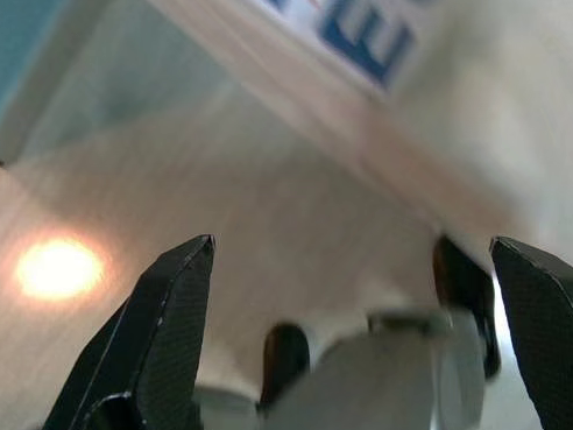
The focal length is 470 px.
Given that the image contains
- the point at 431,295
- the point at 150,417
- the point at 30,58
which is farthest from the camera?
the point at 30,58

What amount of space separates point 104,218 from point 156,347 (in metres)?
0.829

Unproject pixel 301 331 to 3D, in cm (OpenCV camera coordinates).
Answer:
(2.2, 16.5, 68.5)

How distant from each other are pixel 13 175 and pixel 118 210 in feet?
0.898

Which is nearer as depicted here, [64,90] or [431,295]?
[431,295]

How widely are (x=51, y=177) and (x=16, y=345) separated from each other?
1.005 feet

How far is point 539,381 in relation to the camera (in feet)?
0.288

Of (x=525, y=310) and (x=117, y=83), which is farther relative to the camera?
(x=117, y=83)

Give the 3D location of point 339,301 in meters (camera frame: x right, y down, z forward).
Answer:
(0.075, 0.119, 0.662)

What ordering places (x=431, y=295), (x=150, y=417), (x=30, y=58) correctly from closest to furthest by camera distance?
(x=150, y=417), (x=431, y=295), (x=30, y=58)

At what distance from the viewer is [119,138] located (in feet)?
2.844

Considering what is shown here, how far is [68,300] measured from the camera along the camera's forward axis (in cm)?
85.3

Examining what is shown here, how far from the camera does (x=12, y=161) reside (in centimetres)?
94.7

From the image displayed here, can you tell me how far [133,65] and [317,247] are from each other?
497mm

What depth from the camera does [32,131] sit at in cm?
93.4

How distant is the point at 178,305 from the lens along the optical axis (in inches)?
3.45

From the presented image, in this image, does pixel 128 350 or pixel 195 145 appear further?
pixel 195 145

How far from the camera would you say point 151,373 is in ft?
0.247

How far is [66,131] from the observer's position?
36.06 inches

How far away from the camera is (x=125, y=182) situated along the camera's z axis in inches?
33.35

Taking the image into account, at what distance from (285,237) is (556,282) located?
0.626 metres

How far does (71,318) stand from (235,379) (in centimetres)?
33.0

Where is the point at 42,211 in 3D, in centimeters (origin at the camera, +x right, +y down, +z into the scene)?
(-45.4, -0.8, 90.9)
